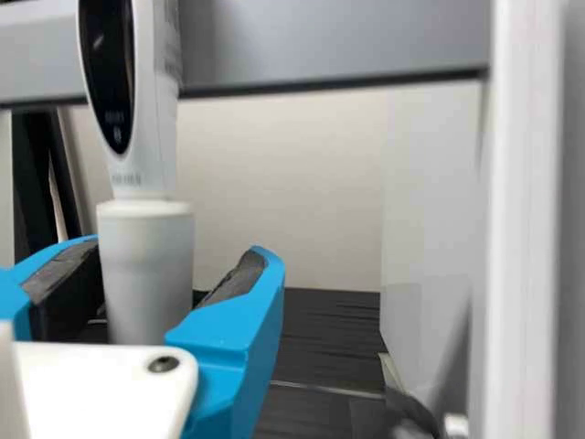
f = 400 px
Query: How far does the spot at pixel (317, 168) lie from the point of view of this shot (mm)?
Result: 716 millimetres
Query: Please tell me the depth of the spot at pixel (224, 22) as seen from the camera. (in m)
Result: 0.170 metres
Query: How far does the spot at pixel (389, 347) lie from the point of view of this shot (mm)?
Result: 504 millimetres
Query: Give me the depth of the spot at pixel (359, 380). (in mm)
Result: 479 millimetres
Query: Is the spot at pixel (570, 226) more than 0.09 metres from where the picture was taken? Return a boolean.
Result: true
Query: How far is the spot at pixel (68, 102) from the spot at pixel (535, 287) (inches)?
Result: 8.6 inches
